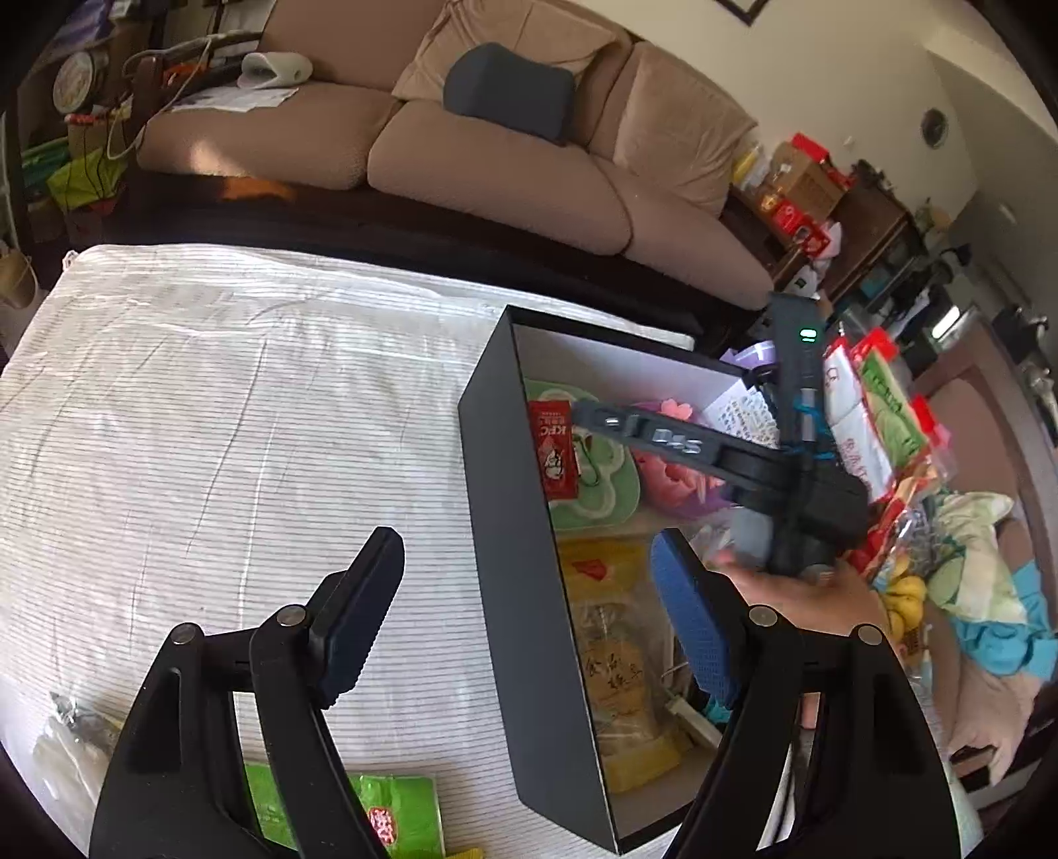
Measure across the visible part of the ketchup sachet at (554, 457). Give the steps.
Physical span ≈ 7.6 cm
Edge pixels: (548, 401), (560, 499)
Span in pixels = sqrt((560 - 548)^2 + (499 - 401)^2) = 99 px
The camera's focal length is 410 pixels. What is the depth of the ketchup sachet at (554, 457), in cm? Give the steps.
Depth = focal length * physical span / span in pixels = 410 * 7.6 / 99 = 31.5 cm
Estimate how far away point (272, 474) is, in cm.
25.7
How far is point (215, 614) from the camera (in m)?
0.187
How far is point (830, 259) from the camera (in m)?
1.657
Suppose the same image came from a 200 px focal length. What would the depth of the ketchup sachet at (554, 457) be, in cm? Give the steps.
Depth = focal length * physical span / span in pixels = 200 * 7.6 / 99 = 15.4 cm
